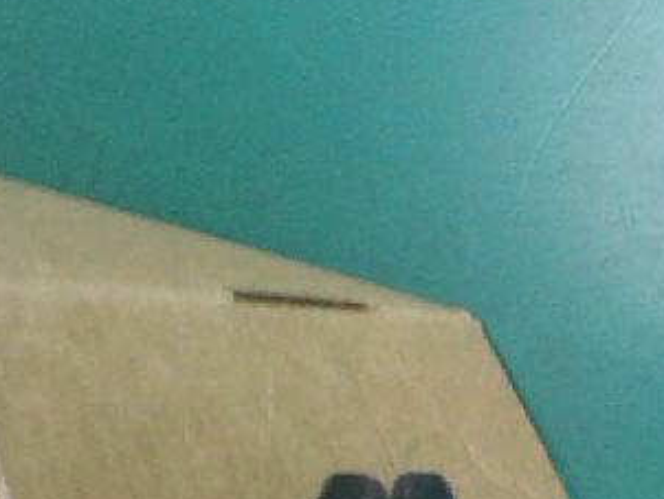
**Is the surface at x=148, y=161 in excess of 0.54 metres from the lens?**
No.

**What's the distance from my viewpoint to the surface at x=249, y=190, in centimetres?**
30.3 centimetres.

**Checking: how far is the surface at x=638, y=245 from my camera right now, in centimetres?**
26.0 centimetres.

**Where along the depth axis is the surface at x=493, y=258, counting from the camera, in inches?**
10.8 inches.

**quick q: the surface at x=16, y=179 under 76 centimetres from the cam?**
Yes.

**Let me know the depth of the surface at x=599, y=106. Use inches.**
10.4 inches.

